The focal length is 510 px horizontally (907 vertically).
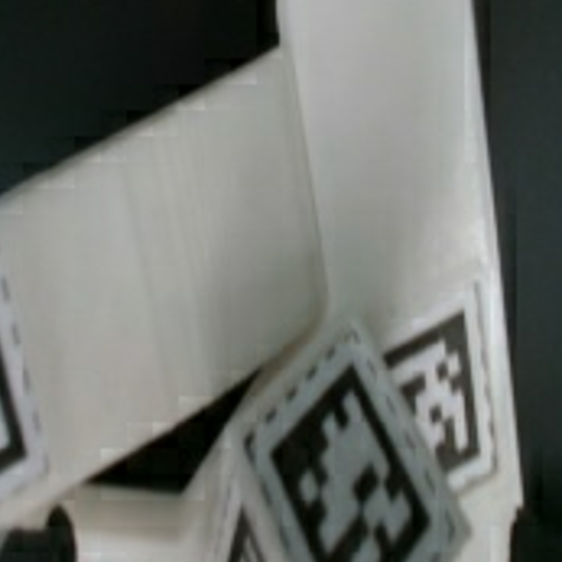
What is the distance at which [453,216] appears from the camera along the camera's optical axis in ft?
0.349

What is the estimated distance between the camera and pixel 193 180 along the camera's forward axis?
0.091 m

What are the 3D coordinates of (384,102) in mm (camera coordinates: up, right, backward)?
(20, 20, -101)

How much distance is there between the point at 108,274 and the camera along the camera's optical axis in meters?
0.089

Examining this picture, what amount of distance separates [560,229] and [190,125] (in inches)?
3.87

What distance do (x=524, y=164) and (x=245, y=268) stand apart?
0.077 m

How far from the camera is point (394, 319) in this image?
0.107 m

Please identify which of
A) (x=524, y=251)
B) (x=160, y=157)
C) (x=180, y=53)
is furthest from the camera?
(x=524, y=251)

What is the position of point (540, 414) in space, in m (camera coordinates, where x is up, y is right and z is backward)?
(-0.020, 0.069, -0.140)

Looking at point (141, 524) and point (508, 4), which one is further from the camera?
point (508, 4)

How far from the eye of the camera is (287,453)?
3.42 inches

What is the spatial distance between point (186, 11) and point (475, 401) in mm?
79

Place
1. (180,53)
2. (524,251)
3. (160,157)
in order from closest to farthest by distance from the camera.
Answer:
(160,157) → (180,53) → (524,251)

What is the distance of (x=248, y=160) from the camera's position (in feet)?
0.308

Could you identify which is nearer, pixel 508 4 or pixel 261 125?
pixel 261 125

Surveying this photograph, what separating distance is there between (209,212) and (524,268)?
86 millimetres

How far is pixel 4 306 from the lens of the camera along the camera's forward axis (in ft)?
0.283

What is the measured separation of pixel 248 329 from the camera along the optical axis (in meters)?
0.096

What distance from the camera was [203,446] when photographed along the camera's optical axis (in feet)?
0.408

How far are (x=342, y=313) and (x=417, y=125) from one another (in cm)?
2.6

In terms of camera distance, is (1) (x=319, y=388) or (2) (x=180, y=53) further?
(2) (x=180, y=53)

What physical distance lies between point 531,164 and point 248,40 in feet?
0.238

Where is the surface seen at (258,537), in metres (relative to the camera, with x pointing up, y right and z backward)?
(-0.024, -0.004, -0.084)
